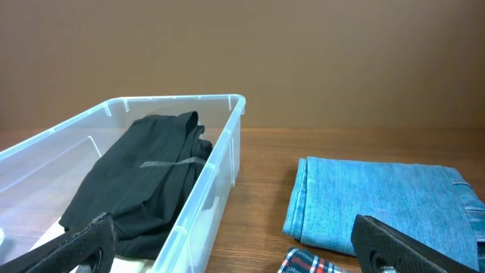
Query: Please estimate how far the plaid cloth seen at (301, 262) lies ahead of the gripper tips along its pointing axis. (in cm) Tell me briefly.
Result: 9.5cm more.
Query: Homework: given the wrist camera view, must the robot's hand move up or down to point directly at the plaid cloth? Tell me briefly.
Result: Down, in its own frame.
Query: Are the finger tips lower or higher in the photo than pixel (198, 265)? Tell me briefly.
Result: In the photo, the finger tips appear higher than pixel (198, 265).
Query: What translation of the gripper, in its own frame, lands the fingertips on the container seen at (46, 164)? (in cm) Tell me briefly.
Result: Shift 27.5cm to the left, 10.8cm down and 22.2cm forward.
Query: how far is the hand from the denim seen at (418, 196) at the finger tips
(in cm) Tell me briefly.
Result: 30.4cm.
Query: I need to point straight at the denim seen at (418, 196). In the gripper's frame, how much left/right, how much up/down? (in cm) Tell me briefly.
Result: Go 21.9cm to the right and 12.2cm down.
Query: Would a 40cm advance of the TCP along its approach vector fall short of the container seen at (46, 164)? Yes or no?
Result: No
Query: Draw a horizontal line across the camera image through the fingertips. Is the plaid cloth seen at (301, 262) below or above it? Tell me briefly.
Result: The plaid cloth seen at (301, 262) appears below the fingertips in the camera image.
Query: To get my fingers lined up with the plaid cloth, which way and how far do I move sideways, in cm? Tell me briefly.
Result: Looks like 6.0cm to the right.
